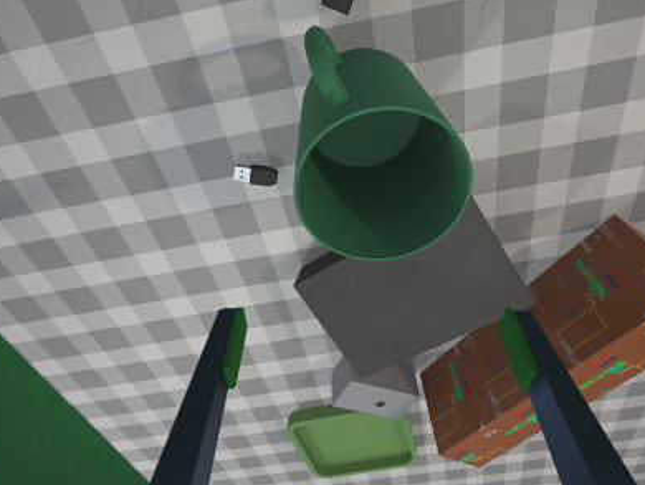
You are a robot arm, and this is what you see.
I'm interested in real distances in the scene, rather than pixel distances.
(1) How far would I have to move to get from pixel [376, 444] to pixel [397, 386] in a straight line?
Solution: 18.0 cm
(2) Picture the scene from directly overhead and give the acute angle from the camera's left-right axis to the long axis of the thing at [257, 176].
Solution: 9°
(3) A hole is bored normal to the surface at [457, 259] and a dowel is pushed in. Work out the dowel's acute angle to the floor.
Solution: 72°
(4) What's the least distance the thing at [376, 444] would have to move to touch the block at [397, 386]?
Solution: 1.5 cm
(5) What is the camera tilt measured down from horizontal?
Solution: 51°
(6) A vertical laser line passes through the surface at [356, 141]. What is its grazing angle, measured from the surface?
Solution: 90°
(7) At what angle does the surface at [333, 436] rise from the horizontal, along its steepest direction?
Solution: 0°
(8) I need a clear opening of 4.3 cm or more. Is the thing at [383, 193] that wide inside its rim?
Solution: Yep
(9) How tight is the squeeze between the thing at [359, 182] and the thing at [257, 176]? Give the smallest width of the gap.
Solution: 3.5 cm
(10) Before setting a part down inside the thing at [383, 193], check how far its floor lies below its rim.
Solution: 10.2 cm
